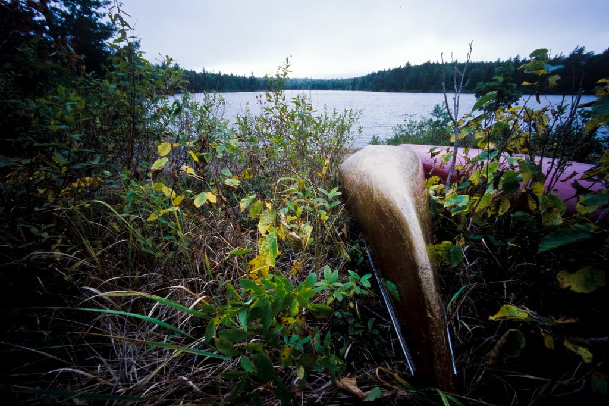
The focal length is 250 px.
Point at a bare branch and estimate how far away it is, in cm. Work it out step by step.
Position in the image: (455, 107)
Opposite edges: (446, 194), (471, 41)
Apparent span = √((471 - 446)² + (194 - 41)²) = 155 px
Physical span ≈ 91.3 cm
Distance from the camera = focal length · physical span / apparent span = 250 · 91.3 / 155 = 147.3 cm
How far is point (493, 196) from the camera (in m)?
1.183
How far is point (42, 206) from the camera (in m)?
1.321
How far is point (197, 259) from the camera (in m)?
1.378
